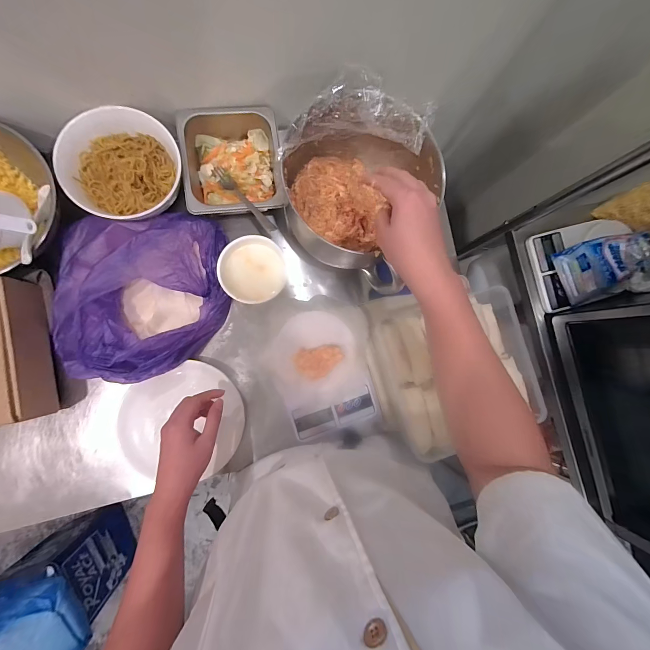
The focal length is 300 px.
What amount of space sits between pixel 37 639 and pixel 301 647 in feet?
3.41

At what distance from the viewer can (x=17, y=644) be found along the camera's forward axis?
717 millimetres

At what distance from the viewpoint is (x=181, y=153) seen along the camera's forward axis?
0.48 metres

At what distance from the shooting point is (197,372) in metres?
0.50

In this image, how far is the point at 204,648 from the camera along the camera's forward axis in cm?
21.3

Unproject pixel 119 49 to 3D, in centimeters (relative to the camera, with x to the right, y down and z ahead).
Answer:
(-28.4, -38.1, 41.5)

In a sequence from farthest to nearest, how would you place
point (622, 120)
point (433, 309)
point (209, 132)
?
point (622, 120), point (209, 132), point (433, 309)

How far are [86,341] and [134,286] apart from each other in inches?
4.24

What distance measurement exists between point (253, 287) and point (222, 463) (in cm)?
29.7

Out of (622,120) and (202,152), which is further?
(622,120)

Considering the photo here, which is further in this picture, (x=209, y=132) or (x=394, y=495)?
(x=209, y=132)

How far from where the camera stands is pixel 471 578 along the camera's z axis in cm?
20.5

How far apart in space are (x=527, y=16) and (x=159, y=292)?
2.394 ft

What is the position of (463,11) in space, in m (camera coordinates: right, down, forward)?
(0.224, -0.510, 0.487)

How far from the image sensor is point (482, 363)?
0.978 ft

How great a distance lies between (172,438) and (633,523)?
28.90 inches

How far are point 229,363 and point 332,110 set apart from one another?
41.6 cm

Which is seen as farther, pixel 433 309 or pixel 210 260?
pixel 210 260

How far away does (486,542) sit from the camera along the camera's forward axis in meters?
0.26

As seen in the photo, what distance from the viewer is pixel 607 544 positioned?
22.9cm

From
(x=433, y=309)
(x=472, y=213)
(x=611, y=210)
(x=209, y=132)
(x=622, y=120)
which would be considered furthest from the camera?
(x=472, y=213)

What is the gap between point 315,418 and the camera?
0.53 m

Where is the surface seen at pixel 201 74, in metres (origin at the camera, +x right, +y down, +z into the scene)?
(-0.192, -0.391, 0.467)
